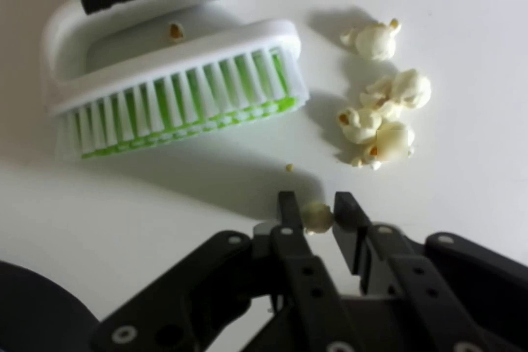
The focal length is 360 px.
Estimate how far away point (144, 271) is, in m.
0.183
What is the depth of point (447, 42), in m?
0.160
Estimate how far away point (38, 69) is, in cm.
16.4
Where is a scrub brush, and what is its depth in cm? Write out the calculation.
Position in the image: (219, 81)
Endpoints: (43, 86), (300, 43)
Size in pixels = √((300 - 43)² + (86 - 43)²) = 261 px
Actual size ≈ 10.1 cm
Depth = focal length × actual size / size in pixels = 360 × 10.1 / 261 = 13.9 cm
